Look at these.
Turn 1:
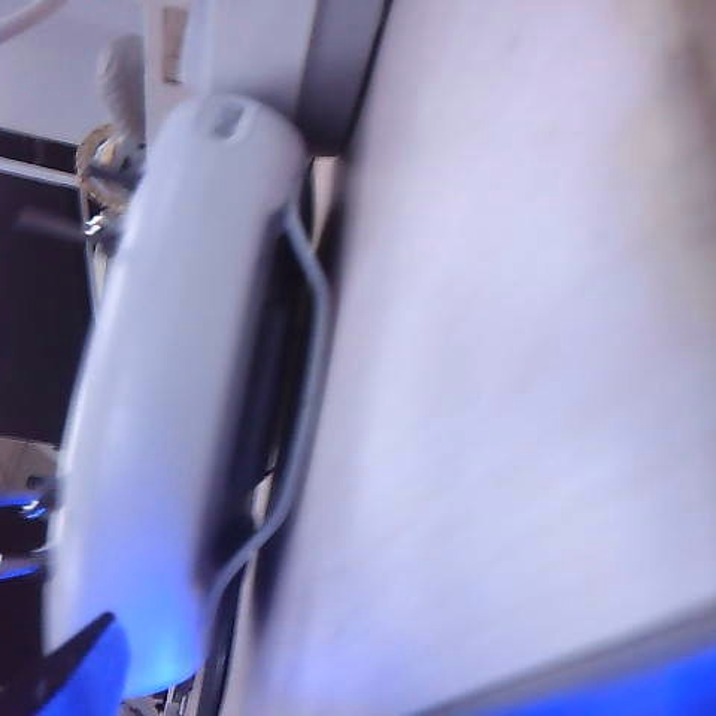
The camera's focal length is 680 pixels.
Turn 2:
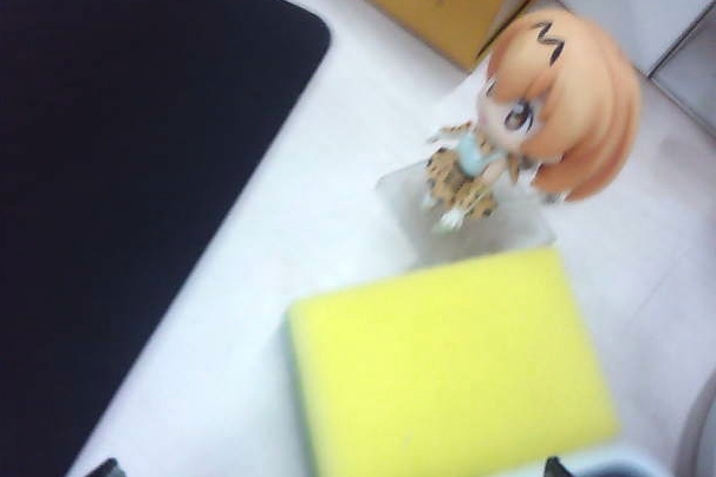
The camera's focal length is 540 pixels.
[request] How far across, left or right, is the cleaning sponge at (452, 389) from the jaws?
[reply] right: 3.0 cm
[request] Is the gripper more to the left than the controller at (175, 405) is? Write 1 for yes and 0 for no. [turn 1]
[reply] 0
